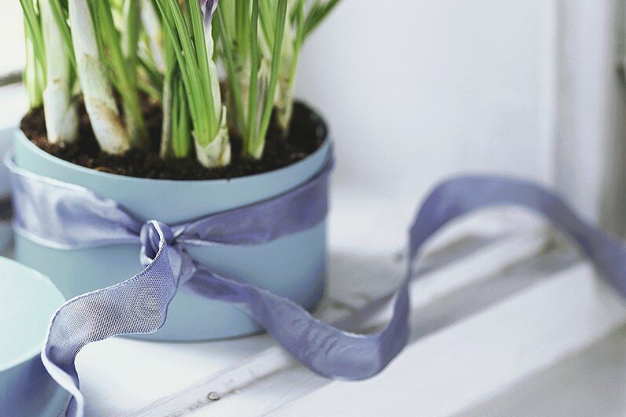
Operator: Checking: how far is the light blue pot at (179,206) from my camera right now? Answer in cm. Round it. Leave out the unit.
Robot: 62
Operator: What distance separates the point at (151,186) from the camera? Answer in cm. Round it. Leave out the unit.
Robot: 62
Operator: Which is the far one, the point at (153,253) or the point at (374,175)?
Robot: point at (374,175)
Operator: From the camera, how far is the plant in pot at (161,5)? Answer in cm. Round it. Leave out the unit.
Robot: 60
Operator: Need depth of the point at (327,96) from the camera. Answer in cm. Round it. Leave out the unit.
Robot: 82
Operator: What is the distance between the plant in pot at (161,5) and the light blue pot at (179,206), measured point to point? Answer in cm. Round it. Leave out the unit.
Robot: 8
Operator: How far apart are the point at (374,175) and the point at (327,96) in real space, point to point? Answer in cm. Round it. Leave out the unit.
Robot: 5
